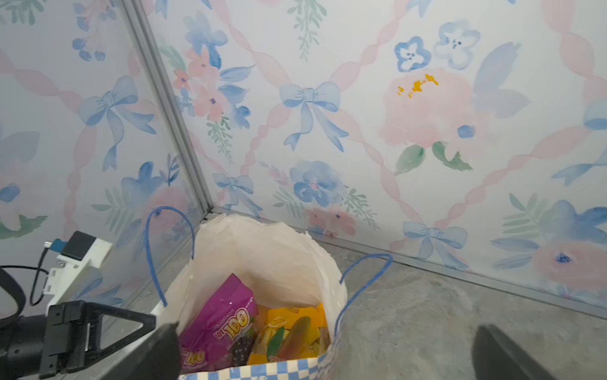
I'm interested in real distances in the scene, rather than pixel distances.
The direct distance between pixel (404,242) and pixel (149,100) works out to 726mm.
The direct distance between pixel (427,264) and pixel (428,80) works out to 426mm.
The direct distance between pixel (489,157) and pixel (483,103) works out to 104mm.
